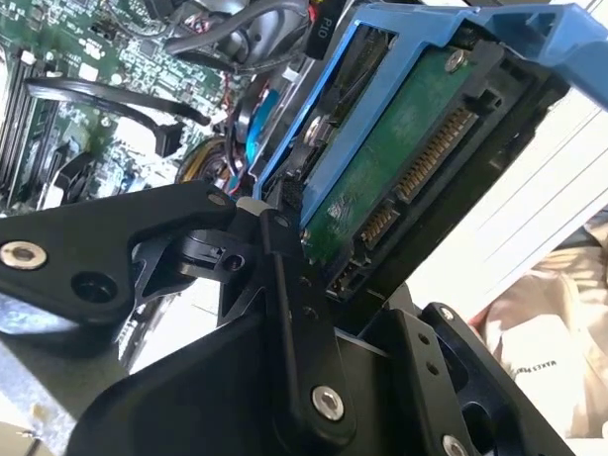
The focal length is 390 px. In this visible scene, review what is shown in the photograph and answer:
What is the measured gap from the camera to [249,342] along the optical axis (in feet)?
0.251

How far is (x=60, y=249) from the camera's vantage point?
0.067 metres

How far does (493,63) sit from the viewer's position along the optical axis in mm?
82

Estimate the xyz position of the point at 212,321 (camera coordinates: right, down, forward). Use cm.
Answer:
(-6.6, 6.8, 28.1)

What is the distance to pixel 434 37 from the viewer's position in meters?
0.103

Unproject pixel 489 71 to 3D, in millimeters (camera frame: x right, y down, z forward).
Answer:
(39, -33, 83)

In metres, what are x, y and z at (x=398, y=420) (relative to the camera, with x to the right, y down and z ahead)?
(0.018, 0.038, 0.076)

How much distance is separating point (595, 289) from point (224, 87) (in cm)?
69.4

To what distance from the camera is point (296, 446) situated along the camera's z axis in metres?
0.060

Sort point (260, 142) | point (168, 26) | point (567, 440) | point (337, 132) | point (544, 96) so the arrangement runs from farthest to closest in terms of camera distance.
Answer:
1. point (567, 440)
2. point (168, 26)
3. point (260, 142)
4. point (337, 132)
5. point (544, 96)

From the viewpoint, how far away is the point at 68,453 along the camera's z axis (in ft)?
0.159

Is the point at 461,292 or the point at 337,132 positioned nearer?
the point at 337,132

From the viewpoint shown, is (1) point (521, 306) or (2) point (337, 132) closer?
(2) point (337, 132)

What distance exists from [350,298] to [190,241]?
0.046 metres

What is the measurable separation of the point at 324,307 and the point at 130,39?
32.1 cm

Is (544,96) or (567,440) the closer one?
(544,96)

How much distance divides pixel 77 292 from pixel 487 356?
0.098 m

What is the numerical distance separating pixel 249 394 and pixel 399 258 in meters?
0.054

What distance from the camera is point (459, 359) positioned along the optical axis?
0.344ft

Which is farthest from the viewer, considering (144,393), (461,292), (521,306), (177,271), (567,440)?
(521,306)

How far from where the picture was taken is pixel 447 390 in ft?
0.266

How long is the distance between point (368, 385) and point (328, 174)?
72mm

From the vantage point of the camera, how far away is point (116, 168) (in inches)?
14.61
